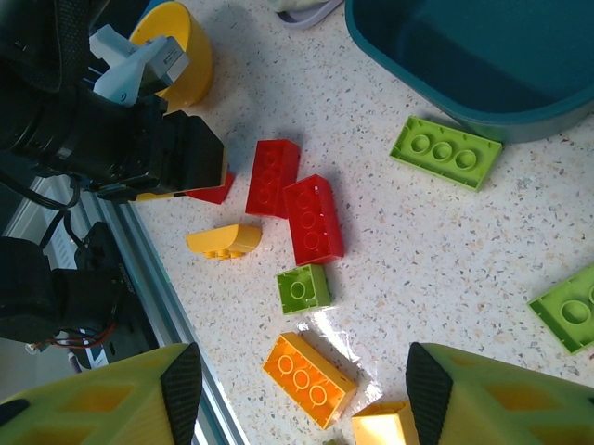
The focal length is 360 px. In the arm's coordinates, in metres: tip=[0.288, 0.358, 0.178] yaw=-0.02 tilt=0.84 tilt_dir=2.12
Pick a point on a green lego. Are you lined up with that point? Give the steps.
Green lego: pixel (458, 157)
Where the gripper would land if lowered straight down: (438, 327)
Offset right in the image ≈ 0.024 m
Offset up in the image ≈ 0.106 m
Image right, in the arm's axes = (cos(yaw), sin(yaw)) = (cos(-0.02), sin(-0.02)) = (1.000, -0.020)
Image up, in the arm's axes = (-sin(yaw), cos(yaw)) = (0.020, 1.000)
Move = offset right × image right + offset up × image up = 0.024 × (1.000, -0.020) + 0.106 × (0.020, 1.000) = (0.026, 0.106) m
Target = tip + move = (0.288, 0.358) + (0.026, 0.106) = (0.314, 0.464) m
Distance to move = √(0.026² + 0.106²) = 0.109 m
Lined up (within 0.02 m)? 0.109 ≥ 0.02, so no
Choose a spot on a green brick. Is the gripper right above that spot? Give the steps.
Green brick: pixel (302, 285)
Where the gripper would land if lowered straight down: (438, 327)
Offset right in the image ≈ -0.091 m
Offset up in the image ≈ 0.030 m
Image right, in the arm's axes = (cos(yaw), sin(yaw)) = (cos(-0.02), sin(-0.02)) = (1.000, -0.020)
Image up, in the arm's axes = (-sin(yaw), cos(yaw)) = (0.020, 1.000)
Move = offset right × image right + offset up × image up = -0.091 × (1.000, -0.020) + 0.030 × (0.020, 1.000) = (-0.090, 0.032) m
Target = tip + move = (0.288, 0.358) + (-0.090, 0.032) = (0.198, 0.390) m
Distance to move = √((-0.090)² + 0.032²) = 0.096 m
Lined up (within 0.02 m)? 0.096 ≥ 0.02, so no
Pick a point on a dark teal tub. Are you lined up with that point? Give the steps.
Dark teal tub: pixel (506, 65)
Where the gripper would land if lowered straight down: (438, 327)
Offset right in the image ≈ 0.058 m
Offset up in the image ≈ 0.163 m
Image right, in the arm's axes = (cos(yaw), sin(yaw)) = (cos(-0.02), sin(-0.02)) = (1.000, -0.020)
Image up, in the arm's axes = (-sin(yaw), cos(yaw)) = (0.020, 1.000)
Move = offset right × image right + offset up × image up = 0.058 × (1.000, -0.020) + 0.163 × (0.020, 1.000) = (0.061, 0.162) m
Target = tip + move = (0.288, 0.358) + (0.061, 0.162) = (0.349, 0.520) m
Distance to move = √(0.061² + 0.162²) = 0.173 m
Lined up (within 0.02 m)? 0.173 ≥ 0.02, so no
